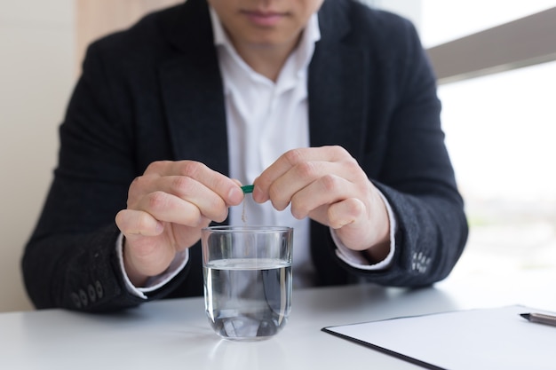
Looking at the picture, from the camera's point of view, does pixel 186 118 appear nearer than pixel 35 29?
Yes

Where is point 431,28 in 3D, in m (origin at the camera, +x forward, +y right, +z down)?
(1.81, 0.46, -0.47)

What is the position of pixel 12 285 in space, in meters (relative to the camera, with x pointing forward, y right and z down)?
(1.43, -0.63, 0.24)

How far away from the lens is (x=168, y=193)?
2.16ft

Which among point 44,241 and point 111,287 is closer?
point 111,287

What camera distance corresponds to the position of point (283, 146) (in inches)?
45.7

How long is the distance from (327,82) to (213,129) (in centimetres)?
24

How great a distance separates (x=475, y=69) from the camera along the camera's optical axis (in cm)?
134

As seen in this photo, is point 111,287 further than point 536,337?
Yes

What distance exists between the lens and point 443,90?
1.58 m

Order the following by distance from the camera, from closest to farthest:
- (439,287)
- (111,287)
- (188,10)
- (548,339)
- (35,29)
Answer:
(548,339) < (111,287) < (439,287) < (188,10) < (35,29)

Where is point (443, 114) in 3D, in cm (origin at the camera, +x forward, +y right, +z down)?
(120, 33, -14)

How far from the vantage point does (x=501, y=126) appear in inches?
61.1

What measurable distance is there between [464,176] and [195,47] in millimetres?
903

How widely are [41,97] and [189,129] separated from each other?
1.95ft

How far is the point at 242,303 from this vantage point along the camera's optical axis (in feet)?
2.00

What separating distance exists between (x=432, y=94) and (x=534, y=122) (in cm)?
41

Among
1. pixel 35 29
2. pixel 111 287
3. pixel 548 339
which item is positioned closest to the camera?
pixel 548 339

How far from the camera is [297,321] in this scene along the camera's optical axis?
0.73 metres

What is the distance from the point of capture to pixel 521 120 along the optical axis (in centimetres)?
149

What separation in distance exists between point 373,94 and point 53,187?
62cm

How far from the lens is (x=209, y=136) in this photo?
1.10 m

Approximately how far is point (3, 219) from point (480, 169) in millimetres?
1241
